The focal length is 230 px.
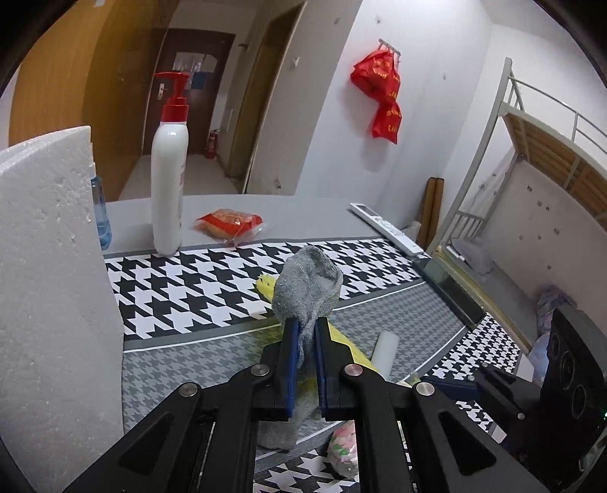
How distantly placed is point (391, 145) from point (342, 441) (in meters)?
1.74

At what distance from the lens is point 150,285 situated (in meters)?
0.20

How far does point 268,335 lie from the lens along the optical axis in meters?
0.20

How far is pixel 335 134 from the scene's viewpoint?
1.21 m

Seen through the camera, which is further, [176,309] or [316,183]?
[316,183]

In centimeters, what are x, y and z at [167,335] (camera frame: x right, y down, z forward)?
(-11.6, 6.0, 16.6)

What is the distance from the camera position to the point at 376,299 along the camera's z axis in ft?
0.94

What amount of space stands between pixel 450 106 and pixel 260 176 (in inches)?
71.59

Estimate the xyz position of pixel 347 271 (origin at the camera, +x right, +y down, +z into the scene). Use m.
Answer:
(0.058, 0.011, 0.319)

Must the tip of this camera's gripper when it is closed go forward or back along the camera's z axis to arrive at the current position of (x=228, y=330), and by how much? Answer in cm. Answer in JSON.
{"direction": "forward", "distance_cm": 6.1}

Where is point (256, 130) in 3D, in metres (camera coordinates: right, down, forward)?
(-0.549, -1.506, 2.293)

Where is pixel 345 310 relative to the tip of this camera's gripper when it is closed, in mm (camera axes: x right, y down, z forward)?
(45, 17, 125)

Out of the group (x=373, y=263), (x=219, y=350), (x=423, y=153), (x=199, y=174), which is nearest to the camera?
(x=219, y=350)

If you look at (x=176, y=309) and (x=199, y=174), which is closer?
(x=176, y=309)

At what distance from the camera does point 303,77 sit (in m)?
1.17

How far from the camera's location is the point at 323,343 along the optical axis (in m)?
0.10

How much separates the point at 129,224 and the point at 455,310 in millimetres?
504

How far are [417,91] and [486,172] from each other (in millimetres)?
1045

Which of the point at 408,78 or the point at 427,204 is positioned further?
the point at 427,204

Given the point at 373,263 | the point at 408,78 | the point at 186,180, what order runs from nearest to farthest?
1. the point at 373,263
2. the point at 408,78
3. the point at 186,180

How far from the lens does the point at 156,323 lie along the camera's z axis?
0.17 m

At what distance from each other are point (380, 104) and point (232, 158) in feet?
6.11

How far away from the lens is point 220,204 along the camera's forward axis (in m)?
0.37

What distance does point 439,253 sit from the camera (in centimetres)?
131.2

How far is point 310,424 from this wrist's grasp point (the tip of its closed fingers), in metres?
0.09

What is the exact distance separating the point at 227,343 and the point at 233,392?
0.13 m

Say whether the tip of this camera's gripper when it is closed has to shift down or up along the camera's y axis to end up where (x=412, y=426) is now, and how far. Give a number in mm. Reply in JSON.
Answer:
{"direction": "down", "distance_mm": 19}
